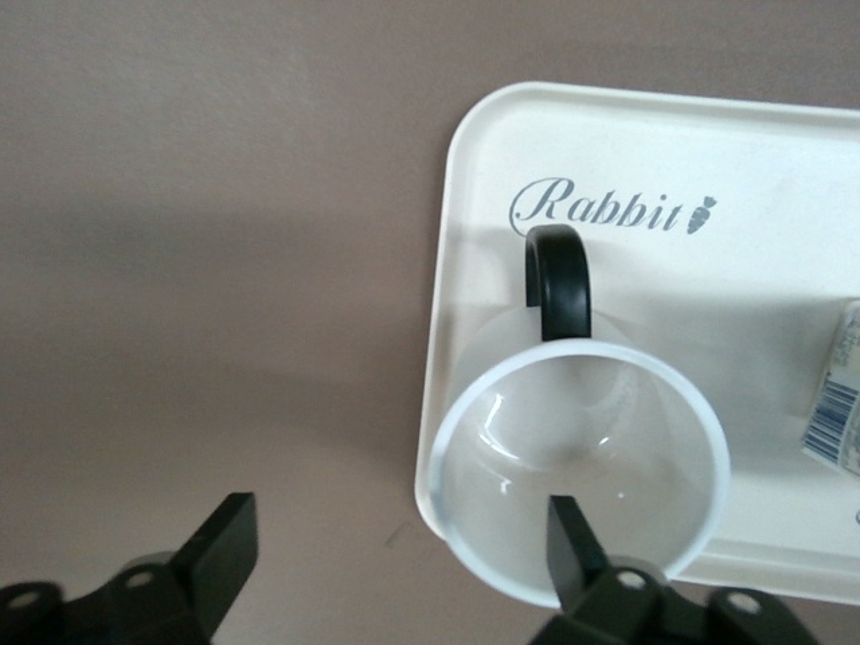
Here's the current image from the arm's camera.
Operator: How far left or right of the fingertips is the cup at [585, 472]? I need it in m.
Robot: Right: 0.081 meters
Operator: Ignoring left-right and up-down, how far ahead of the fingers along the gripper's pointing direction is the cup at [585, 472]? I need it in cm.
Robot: ~7.8 centimeters
